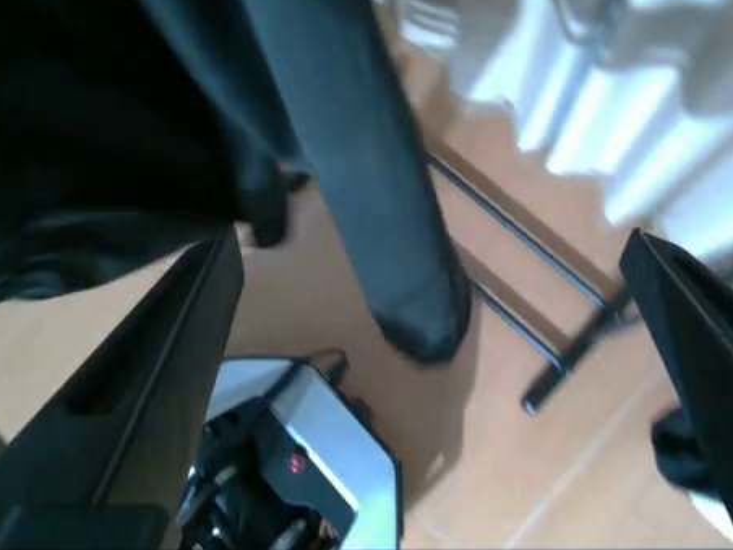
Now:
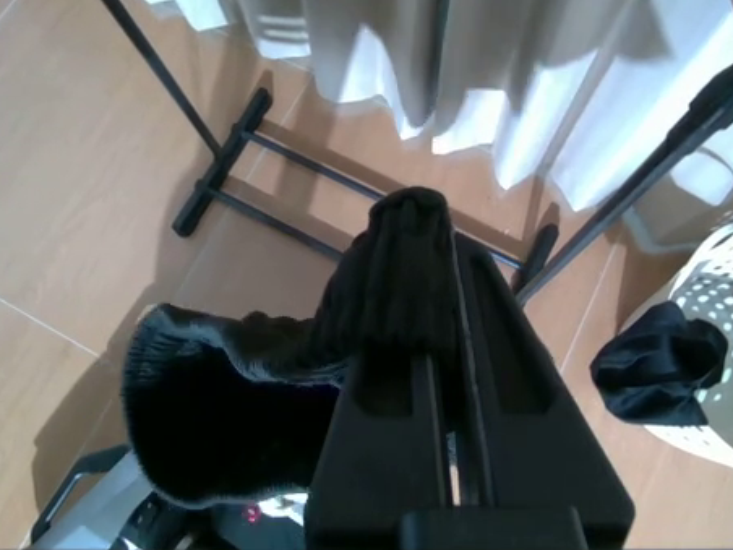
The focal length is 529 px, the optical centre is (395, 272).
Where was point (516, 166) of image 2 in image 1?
[628, 203]
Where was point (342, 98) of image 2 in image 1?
[471, 94]
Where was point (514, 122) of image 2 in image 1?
[641, 161]
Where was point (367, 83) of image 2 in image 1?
[500, 85]
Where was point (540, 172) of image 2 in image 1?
[651, 215]
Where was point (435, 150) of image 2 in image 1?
[550, 168]
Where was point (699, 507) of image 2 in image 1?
out of view
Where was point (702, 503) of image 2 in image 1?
out of view
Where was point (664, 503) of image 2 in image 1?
out of view
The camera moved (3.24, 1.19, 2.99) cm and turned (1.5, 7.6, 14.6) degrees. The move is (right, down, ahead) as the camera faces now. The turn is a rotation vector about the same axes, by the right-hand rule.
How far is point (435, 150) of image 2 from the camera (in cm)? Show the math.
Same point in image 1: (550, 168)
Lens distortion: small
With the camera's turn undone = (550, 168) rotated by (-1.5, -7.6, -14.6) degrees = (448, 159)
Parallax in x = 448 - 435 = 13 px
Pixels from centre = 448 - 395 = 53 px
Depth = (focal length × move right - pixels from centre × move ahead) / parallax = (529 × 3.24 - 53 × 2.99) / 13 = (1713.96 - 158.47) / 13 = 1555.49 / 13 = 119.7 cm
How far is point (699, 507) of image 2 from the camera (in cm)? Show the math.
Same point in image 1: out of view, so can't triangulate
Depth ≈ 105.2 cm
